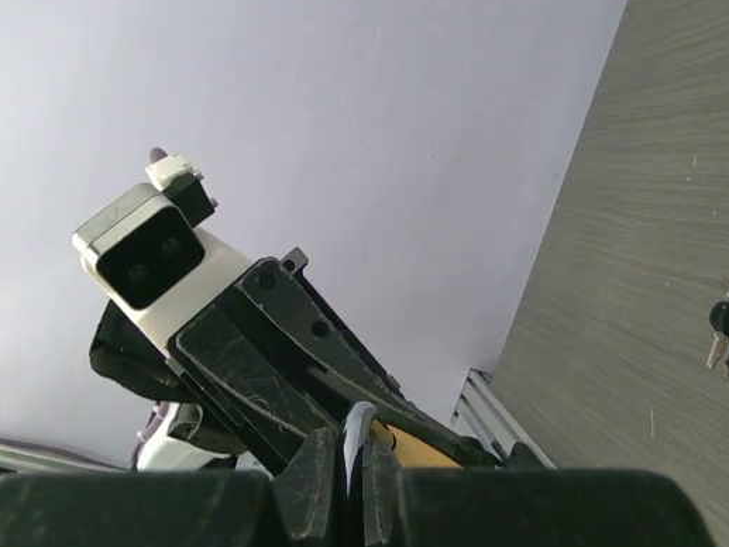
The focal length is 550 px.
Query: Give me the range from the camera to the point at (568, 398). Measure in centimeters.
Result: 55.0
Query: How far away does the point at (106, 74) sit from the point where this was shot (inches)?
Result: 26.2
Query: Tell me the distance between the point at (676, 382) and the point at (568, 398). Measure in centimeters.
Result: 13.7
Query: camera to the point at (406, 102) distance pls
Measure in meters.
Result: 0.721
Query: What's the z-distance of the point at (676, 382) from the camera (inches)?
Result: 16.7
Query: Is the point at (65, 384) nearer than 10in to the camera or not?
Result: no
